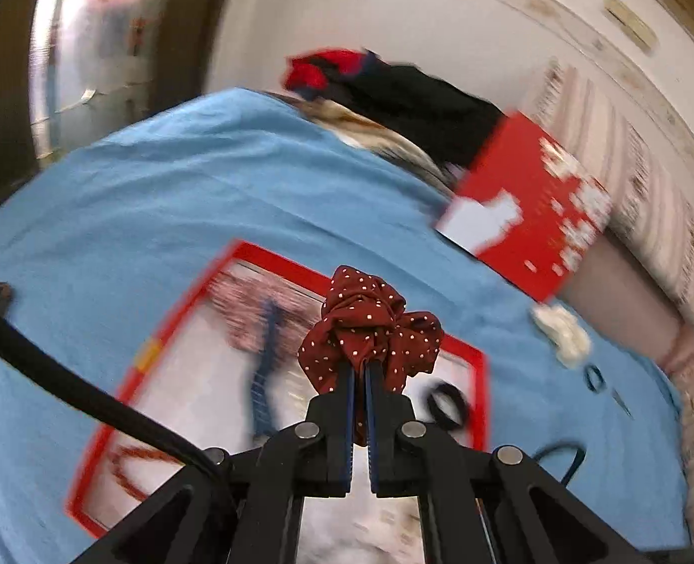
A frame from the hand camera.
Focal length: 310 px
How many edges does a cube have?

A cube has twelve edges.

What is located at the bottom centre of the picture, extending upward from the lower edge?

It is a black robotic gripper with two jaws.

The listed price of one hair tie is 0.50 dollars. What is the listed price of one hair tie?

The listed price of one hair tie is 0.50 dollars.

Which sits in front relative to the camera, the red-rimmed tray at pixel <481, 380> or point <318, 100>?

red-rimmed tray at pixel <481, 380>

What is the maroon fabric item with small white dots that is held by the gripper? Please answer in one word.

Scrunchie

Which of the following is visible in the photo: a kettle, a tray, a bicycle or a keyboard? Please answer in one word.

Tray

